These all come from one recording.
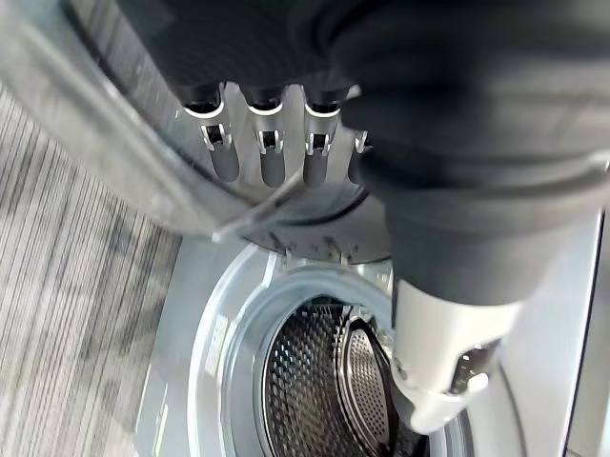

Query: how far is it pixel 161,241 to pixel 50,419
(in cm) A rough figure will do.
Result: about 37 centimetres
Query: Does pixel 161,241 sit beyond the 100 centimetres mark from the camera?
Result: no
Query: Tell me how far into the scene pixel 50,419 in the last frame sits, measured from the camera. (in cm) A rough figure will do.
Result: about 53 centimetres
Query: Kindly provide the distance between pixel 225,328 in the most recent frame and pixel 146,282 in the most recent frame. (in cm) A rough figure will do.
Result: about 24 centimetres
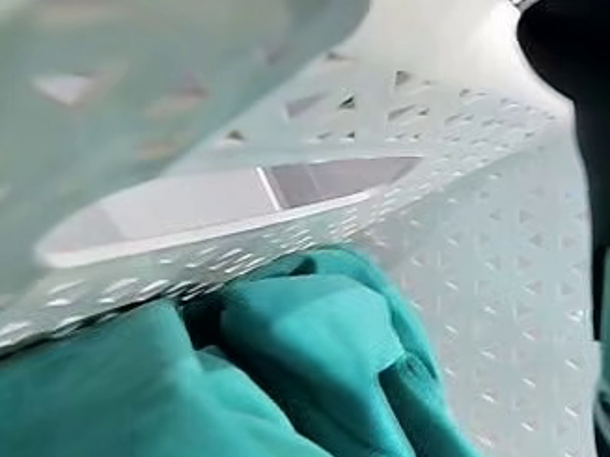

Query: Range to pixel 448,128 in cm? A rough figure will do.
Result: about 13 centimetres
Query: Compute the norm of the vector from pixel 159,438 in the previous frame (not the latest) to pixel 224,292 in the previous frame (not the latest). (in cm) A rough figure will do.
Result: about 32 centimetres
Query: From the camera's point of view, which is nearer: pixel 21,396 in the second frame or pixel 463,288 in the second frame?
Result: pixel 21,396 in the second frame
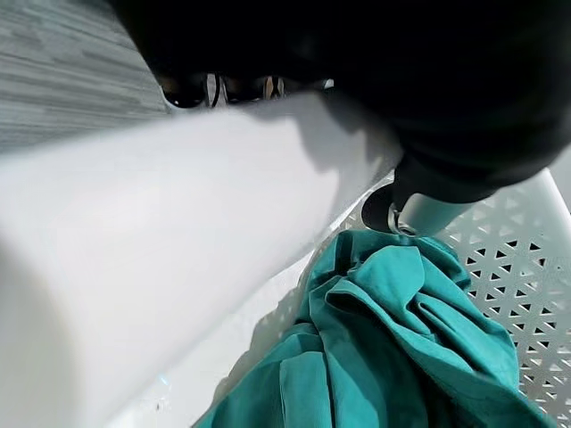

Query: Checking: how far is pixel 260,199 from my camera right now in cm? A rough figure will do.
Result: about 6 centimetres
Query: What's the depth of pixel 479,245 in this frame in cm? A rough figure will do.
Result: about 20 centimetres
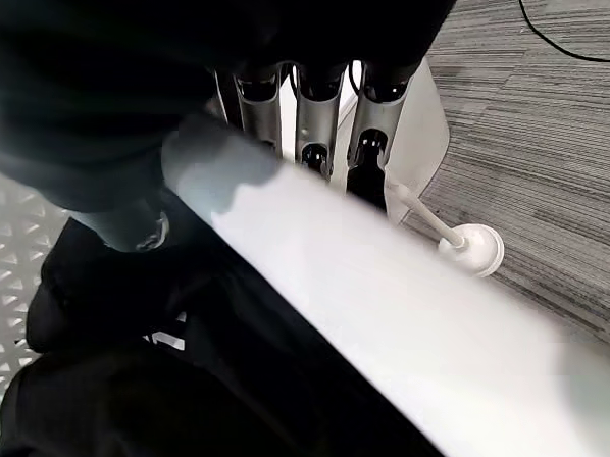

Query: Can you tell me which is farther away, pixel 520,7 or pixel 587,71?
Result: pixel 520,7
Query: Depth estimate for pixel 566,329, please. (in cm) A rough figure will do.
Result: about 6 centimetres
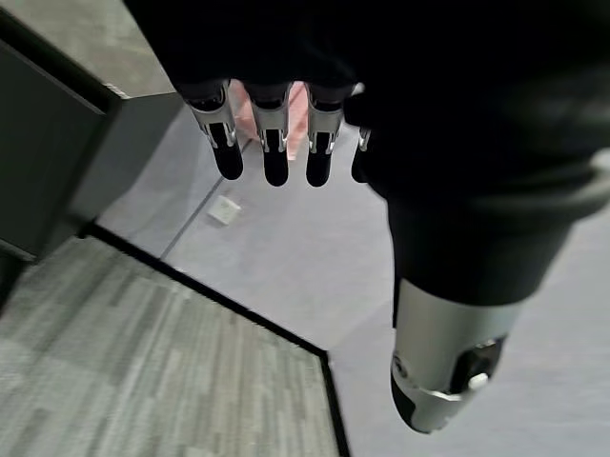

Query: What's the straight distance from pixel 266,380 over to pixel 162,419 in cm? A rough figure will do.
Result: about 37 centimetres
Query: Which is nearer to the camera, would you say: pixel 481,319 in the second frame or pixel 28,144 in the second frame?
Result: pixel 28,144 in the second frame
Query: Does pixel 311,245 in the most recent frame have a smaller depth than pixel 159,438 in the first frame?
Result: no
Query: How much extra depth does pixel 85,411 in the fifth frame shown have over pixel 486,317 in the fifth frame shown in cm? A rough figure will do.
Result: about 55 centimetres
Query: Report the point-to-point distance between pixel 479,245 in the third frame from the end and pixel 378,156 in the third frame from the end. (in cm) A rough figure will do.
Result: about 18 centimetres
